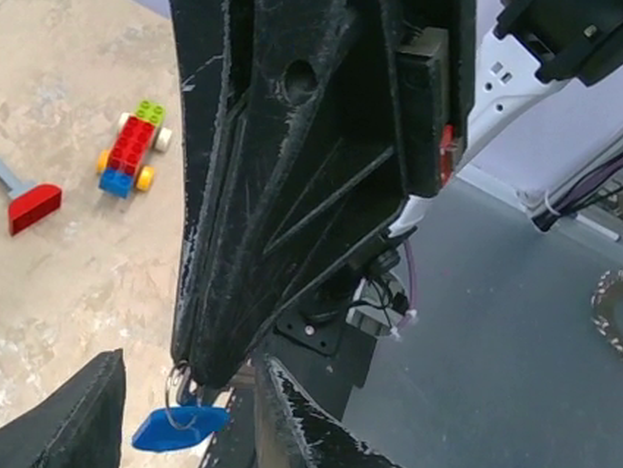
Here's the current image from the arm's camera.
The spot at pixel <106, 6> or the spot at pixel <93, 285>: which one is farther away from the camera?
(A) the spot at pixel <93, 285>
(B) the spot at pixel <106, 6>
Answer: (B)
The spot at pixel <76, 143> or the spot at pixel <373, 157>: which one is farther away from the camera?
(A) the spot at pixel <373, 157>
(B) the spot at pixel <76, 143>
Answer: (B)
The spot at pixel <56, 6> or the spot at pixel <268, 289>: which one is farther away from the camera?
(A) the spot at pixel <268, 289>
(B) the spot at pixel <56, 6>
Answer: (B)
Compute the norm of the vector from the spot at pixel <76, 143> to the spot at pixel <106, 6>.
(A) 0.99 metres
(B) 0.24 metres
(C) 0.49 metres
(D) 1.99 metres
Answer: (B)
What's the range from the camera to the spot at pixel <614, 121>?
(A) 0.83 metres
(B) 1.51 metres
Answer: (A)
Not the pixel distance, the real one: how far is the spot at pixel <614, 121> from the spot at pixel <373, 157>?
(A) 0.75 metres
(B) 3.41 metres
(C) 1.60 metres
(D) 0.35 metres
Answer: (A)
How far is the spot at pixel <268, 289> located from the spot at pixel <93, 285>?
(A) 0.25 metres
(B) 0.50 metres
Answer: (B)
